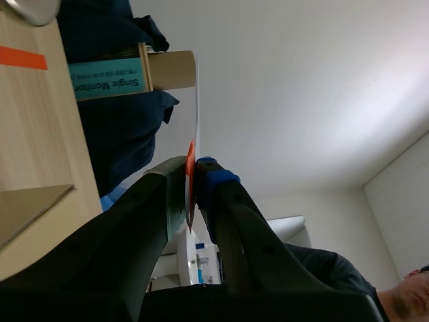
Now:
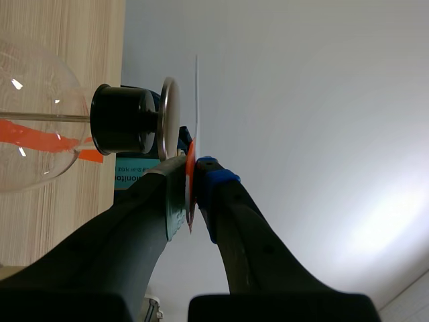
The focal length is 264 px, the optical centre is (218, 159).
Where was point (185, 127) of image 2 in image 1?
[148, 16]
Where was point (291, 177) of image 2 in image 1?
[281, 63]
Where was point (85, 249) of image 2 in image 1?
on the gripper
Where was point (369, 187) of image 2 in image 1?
[366, 64]
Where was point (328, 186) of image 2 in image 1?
[321, 69]
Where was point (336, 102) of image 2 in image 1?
out of view
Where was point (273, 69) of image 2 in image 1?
out of view
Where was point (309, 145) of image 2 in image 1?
[299, 22]
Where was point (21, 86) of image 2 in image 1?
out of view
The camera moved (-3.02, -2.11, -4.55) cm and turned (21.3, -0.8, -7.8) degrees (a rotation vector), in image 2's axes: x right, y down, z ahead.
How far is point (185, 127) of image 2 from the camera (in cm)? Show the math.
Match in image 1: (148, 16)
Lens distortion: small
Without the rotation = (148, 16) rotated by (-21.3, 0.8, 7.8) degrees = (171, 119)
Disparity in x = 171 - 185 = -14 px
Pixels from centre = 171 - 218 = -47 px
Depth = (focal length · move right - pixels from centre · move ahead) / disparity = (264 · (-3.02) - (-47) · (-4.55)) / (-14) = (-797.28 - 213.85) / (-14) = -1011.13 / (-14) = 72.2 cm
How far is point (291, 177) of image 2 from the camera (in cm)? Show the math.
Match in image 1: (281, 63)
Lens distortion: small
Without the rotation = (281, 63) rotated by (-21.3, 0.8, 7.8) degrees = (287, 174)
Disparity in x = 287 - 291 = -4 px, too small to triangulate
Estimated depth ≈ 121.8 cm
